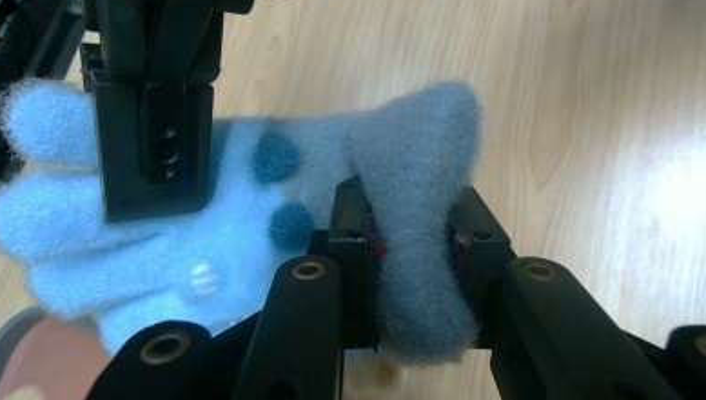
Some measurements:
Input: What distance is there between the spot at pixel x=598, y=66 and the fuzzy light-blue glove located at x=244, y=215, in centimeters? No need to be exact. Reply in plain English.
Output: The distance from the spot at pixel x=598, y=66 to the fuzzy light-blue glove located at x=244, y=215 is 24 cm.
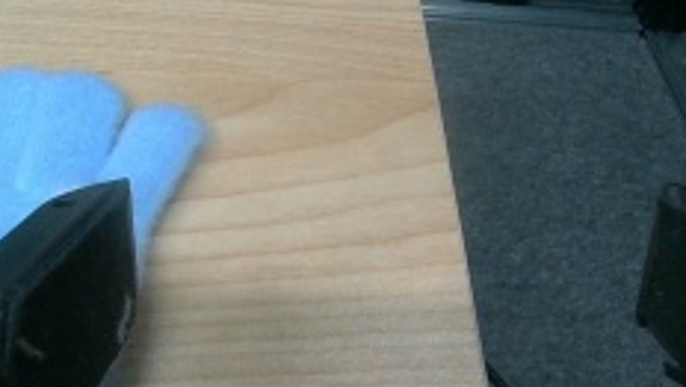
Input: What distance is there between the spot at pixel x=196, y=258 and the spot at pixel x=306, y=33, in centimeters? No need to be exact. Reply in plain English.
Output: The distance from the spot at pixel x=196, y=258 to the spot at pixel x=306, y=33 is 8 cm.
